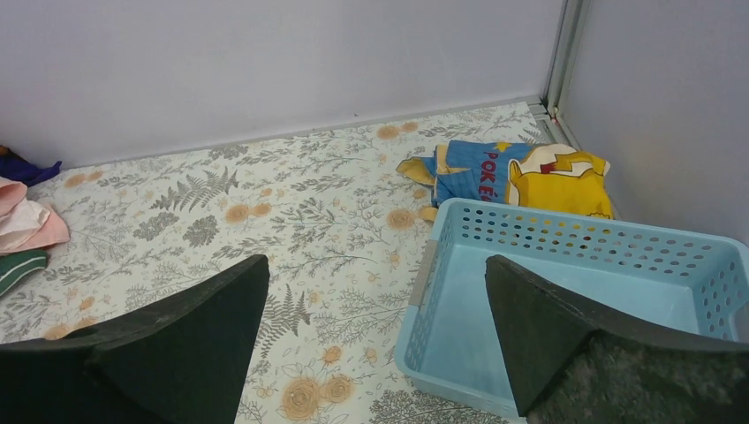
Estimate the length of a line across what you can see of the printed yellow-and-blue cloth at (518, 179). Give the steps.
Physical size ≈ 25.3 cm
Edges: (414, 180), (603, 179)
Size in pixels = sqrt((603 - 414)^2 + (180 - 179)^2) = 189 px
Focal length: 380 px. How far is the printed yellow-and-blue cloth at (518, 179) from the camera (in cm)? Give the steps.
Depth = focal length * physical size / size in pixels = 380 * 25.3 / 189 = 50.9 cm
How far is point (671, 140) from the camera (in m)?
0.430
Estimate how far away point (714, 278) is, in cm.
37.9
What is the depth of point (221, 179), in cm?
66.9
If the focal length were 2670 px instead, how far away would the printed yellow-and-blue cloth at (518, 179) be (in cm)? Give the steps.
Depth = focal length * physical size / size in pixels = 2670 * 25.3 / 189 = 357.4 cm
